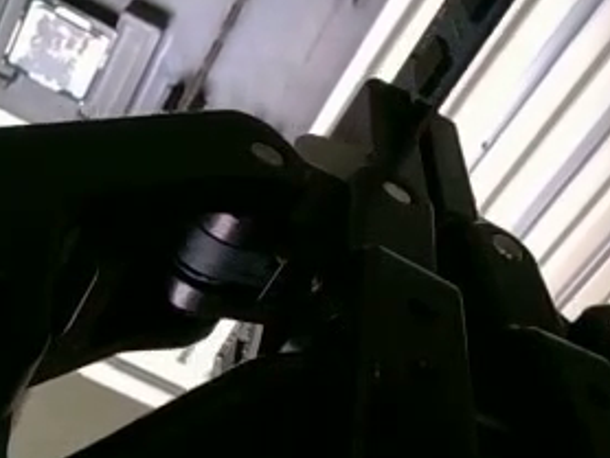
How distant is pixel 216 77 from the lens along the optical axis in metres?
0.362

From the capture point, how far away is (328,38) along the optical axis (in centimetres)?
34.9

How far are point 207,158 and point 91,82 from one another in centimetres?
26.9

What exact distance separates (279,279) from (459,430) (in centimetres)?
3.9

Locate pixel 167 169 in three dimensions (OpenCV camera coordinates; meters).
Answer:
(-0.015, -0.007, 0.098)

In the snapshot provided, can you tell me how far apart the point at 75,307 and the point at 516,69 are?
291 millimetres

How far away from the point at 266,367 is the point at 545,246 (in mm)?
330

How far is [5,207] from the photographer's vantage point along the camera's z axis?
8.3cm

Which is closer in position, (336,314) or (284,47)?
(336,314)

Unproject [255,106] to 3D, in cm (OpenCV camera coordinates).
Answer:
(-2.1, -5.2, 36.7)

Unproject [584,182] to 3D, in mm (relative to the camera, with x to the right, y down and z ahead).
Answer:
(124, -20, 378)

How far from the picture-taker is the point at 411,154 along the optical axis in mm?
136

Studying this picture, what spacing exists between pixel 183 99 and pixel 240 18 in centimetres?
4.3

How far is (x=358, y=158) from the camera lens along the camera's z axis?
13.0 cm

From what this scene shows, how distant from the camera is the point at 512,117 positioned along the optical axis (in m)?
0.365

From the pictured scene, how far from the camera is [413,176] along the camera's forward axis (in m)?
0.130

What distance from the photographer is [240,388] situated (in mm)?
83

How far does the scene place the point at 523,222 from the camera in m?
0.392

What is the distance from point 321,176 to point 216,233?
0.065ft
